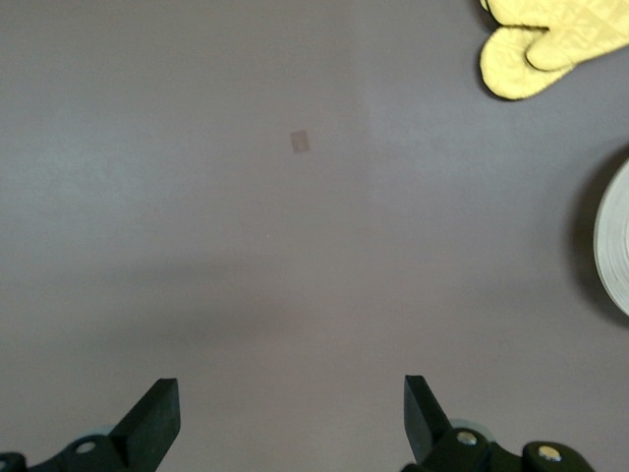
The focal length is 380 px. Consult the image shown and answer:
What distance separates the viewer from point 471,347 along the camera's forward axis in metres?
0.578

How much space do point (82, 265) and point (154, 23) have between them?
0.369m

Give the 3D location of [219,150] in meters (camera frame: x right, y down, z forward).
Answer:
(-0.141, -0.129, 0.548)

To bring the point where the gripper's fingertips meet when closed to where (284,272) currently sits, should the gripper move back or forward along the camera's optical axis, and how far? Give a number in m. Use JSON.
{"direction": "forward", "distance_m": 0.403}

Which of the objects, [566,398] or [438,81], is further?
[566,398]

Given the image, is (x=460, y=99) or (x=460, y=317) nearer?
(x=460, y=99)

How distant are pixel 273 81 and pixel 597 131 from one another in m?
0.465

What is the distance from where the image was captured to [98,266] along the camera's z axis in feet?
1.874

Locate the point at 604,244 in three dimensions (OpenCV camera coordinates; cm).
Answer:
(39.2, 0.6, 51.5)

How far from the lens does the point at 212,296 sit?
0.573 meters

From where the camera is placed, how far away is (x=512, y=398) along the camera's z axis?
1.926 ft

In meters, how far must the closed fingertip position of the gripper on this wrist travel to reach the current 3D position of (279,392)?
0.463

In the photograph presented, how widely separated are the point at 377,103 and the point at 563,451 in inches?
19.98

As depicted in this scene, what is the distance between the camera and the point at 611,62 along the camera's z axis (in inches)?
20.69

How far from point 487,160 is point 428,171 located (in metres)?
0.087

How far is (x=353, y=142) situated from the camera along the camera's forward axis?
544 millimetres

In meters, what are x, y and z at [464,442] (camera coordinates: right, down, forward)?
(0.040, 0.054, 0.102)

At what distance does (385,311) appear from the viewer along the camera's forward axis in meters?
0.573

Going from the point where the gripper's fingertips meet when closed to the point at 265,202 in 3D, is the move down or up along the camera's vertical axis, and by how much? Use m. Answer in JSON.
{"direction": "up", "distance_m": 0.118}

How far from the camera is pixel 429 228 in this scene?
557 millimetres

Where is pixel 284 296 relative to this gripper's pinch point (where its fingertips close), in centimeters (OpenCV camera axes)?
(-3.9, 2.2, 40.7)

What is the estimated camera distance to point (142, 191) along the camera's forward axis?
0.557 m

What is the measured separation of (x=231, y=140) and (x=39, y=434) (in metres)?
0.558

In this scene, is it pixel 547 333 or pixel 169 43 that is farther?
pixel 547 333

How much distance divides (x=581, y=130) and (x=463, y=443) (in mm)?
590
